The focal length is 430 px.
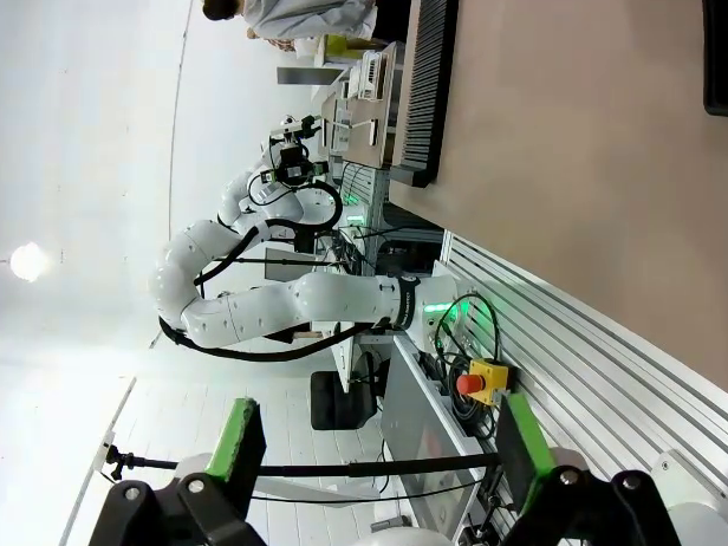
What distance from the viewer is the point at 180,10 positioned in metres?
3.855

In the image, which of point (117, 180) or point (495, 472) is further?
point (117, 180)

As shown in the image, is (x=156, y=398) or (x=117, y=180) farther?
(x=117, y=180)

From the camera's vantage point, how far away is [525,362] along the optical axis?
2.406 ft

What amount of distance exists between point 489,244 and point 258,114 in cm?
452.4

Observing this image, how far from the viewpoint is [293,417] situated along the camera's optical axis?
11.704 feet

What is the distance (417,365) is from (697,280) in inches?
36.36

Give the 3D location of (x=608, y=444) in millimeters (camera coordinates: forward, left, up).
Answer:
(488, -339, -236)

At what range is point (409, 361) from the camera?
1171 mm

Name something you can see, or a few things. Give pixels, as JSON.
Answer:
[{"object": "tray", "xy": [721, 52]}]

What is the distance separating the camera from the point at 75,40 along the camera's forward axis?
362.5 cm

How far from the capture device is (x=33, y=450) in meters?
2.447

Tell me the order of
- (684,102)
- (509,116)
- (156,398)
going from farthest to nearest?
(156,398) → (509,116) → (684,102)

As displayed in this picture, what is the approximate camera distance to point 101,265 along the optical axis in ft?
15.295

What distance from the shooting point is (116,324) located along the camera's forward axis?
15.201 ft

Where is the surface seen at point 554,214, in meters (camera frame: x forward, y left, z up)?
(0.456, -0.221, 0.069)

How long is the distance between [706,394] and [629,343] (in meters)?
0.149

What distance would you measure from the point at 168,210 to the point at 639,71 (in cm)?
510.2
